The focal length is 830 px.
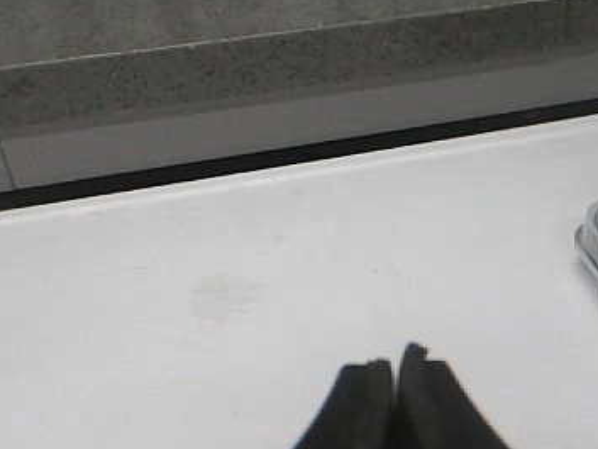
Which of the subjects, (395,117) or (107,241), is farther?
(395,117)

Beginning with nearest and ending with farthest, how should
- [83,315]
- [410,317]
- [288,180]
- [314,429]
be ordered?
[314,429] → [410,317] → [83,315] → [288,180]

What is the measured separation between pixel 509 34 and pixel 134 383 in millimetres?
328

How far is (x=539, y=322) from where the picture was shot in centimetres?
42.1

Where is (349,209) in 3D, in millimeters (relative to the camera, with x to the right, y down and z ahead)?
(32, -10, 529)

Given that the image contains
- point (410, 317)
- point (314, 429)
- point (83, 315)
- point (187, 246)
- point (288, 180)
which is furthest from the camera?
point (288, 180)

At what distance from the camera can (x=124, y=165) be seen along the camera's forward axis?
57.4 cm

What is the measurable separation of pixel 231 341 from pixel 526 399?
0.502 feet

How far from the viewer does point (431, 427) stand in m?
0.096

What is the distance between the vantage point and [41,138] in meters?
0.555

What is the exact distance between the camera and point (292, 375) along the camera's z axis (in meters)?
0.410

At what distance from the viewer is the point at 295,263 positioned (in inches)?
19.18

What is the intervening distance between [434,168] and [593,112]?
15.0 cm

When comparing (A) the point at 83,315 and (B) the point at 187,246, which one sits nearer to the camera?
(A) the point at 83,315

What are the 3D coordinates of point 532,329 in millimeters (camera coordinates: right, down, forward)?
(120, 54, 416)

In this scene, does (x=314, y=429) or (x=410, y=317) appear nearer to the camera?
(x=314, y=429)

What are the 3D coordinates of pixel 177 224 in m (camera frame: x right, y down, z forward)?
(-0.076, 0.000, 0.534)

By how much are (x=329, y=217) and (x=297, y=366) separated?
0.132m

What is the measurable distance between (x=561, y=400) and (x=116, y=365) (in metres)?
0.220

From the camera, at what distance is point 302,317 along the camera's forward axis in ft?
1.462

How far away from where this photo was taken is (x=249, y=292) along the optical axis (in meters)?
0.470

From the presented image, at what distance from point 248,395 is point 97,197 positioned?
0.223 m

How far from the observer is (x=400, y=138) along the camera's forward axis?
0.596m
